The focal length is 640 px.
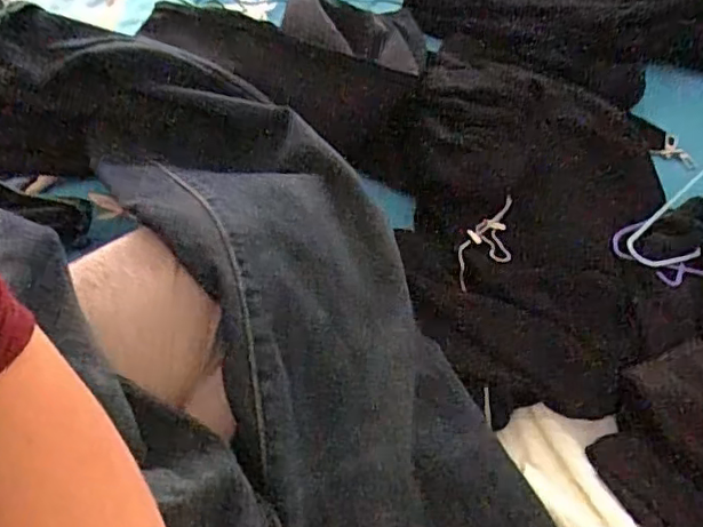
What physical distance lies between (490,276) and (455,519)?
0.23 metres

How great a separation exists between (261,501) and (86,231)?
1.183 feet

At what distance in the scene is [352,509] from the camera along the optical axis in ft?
1.47

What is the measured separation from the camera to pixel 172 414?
0.45 meters

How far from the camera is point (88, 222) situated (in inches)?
25.75

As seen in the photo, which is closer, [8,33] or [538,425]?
[538,425]

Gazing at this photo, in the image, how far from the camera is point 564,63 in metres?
0.86

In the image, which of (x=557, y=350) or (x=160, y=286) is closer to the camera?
(x=160, y=286)

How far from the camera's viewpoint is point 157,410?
0.45 m

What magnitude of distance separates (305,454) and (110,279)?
7.66 inches

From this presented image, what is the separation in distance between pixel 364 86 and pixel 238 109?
163 millimetres

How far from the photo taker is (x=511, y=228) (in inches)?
24.64

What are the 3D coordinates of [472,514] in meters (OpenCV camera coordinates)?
(0.088, 0.182, 0.471)

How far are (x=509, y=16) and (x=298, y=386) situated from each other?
0.65 metres

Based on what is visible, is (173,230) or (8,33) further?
(8,33)

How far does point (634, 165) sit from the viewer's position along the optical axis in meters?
0.73

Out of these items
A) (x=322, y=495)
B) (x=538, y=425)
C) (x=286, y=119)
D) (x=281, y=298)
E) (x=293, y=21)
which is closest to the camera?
(x=322, y=495)

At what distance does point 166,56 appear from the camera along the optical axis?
69.4cm

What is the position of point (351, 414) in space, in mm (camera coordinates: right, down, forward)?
(0, 110, 478)

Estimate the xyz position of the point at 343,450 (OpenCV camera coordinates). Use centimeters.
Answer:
(-0.5, 13.3, 46.4)

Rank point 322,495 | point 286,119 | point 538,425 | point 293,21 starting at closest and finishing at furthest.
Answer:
point 322,495
point 538,425
point 286,119
point 293,21

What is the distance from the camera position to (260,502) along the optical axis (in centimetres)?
42.0

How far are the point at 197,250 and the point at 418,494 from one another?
241 millimetres
